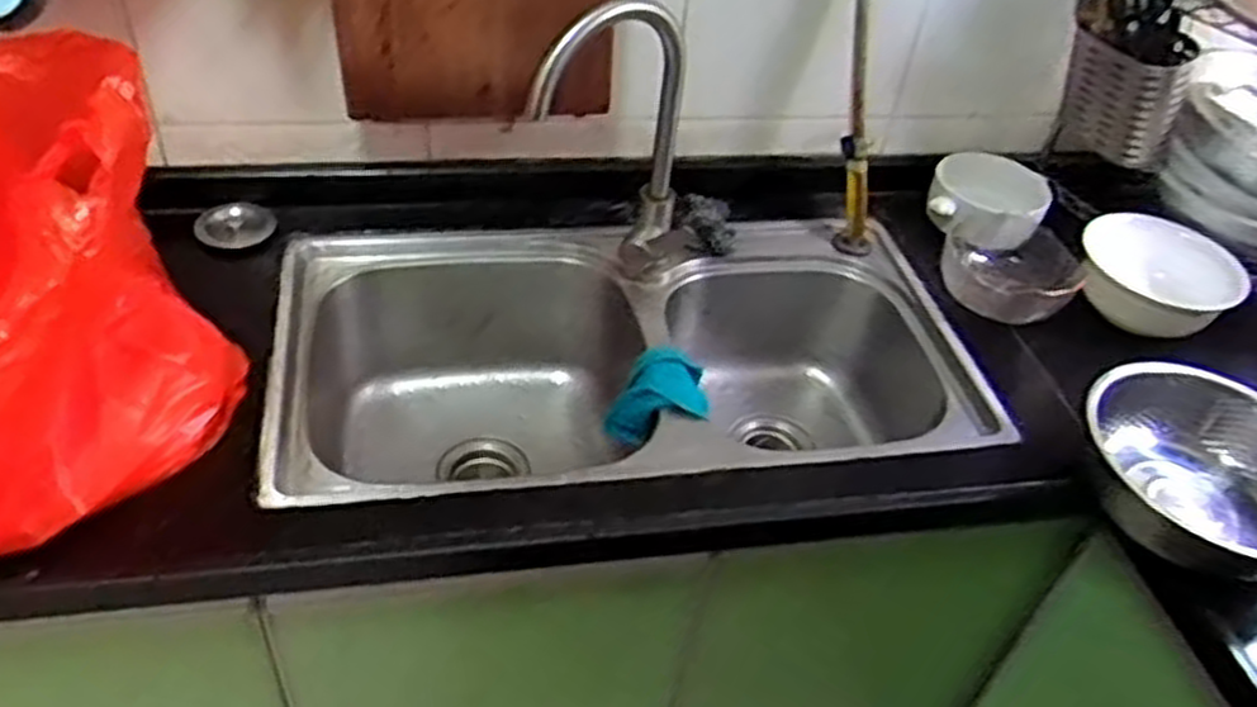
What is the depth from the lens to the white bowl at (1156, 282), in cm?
115.0
